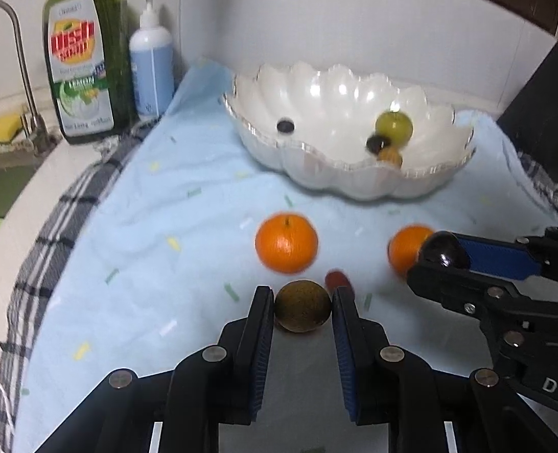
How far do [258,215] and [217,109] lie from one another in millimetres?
230

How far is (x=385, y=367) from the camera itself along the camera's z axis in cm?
7.2

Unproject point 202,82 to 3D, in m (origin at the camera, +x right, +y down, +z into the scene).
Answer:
(-0.112, -0.202, 0.404)

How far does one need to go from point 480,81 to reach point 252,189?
484 mm

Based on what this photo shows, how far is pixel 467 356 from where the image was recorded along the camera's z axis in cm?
18.0

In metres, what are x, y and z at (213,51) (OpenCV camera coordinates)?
(-0.101, -0.254, 0.403)

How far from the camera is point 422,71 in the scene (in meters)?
0.441

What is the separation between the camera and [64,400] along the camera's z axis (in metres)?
0.139

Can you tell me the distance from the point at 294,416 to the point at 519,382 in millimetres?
128

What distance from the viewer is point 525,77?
43.2cm

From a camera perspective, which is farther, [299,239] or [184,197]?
[184,197]

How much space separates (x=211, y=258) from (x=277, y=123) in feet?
0.731

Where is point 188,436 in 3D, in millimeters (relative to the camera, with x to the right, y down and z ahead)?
(-19, 42, 51)

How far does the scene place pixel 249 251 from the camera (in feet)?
0.798

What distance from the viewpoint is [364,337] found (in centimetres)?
8.6

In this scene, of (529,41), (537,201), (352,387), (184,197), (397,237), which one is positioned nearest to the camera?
(352,387)

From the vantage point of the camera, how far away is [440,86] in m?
0.458

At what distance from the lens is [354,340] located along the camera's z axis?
0.085 m

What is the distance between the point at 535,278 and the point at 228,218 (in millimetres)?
303

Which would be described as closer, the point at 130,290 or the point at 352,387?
the point at 352,387

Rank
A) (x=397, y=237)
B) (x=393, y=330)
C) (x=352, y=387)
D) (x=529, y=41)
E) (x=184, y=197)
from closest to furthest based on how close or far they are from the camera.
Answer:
1. (x=352, y=387)
2. (x=393, y=330)
3. (x=397, y=237)
4. (x=184, y=197)
5. (x=529, y=41)

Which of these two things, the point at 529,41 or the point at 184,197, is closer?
the point at 184,197

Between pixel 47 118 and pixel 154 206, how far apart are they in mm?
347
